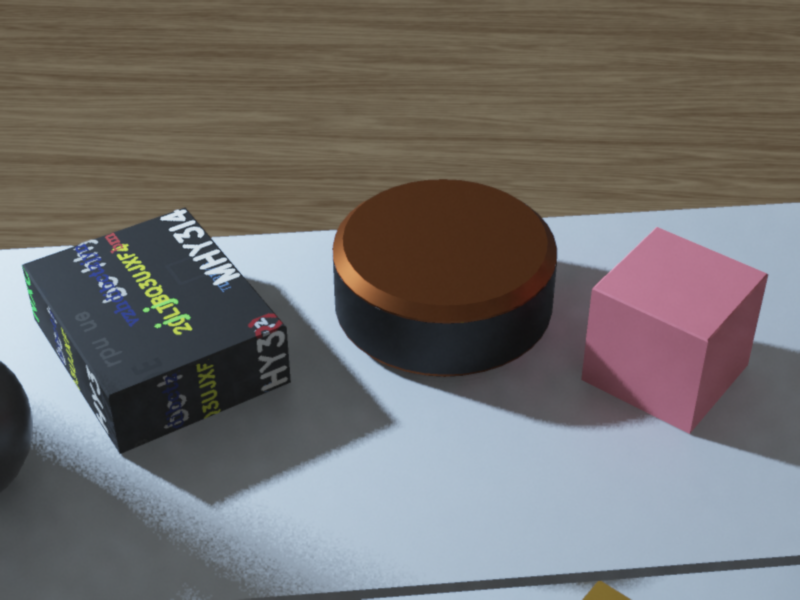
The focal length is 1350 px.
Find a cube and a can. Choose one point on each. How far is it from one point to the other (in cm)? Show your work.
Cube: at (672, 327), depth: about 45.5 cm
Can: at (444, 277), depth: about 48.9 cm
Difference in the image plane: about 7.8 cm
Depth difference = 48.9 - 45.5 = 3.4 cm
Distance = sqrt(difference in the image plane^2 + depth difference^2) = sqrt(7.8^2 + 3.4^2) = 8.5 cm
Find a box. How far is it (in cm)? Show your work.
Position in the image: (156, 327)
Edge pixels: (62, 362), (249, 284)
Size in pixels = sqrt((249 - 62)^2 + (362 - 284)^2) = 203 px
Real size: about 7.4 cm
Depth = focal length * real size / size in pixels = 1350 * 7.4 / 203 = 49.2 cm
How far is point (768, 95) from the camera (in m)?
2.840
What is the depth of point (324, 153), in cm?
267.9
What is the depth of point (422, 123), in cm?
276.0
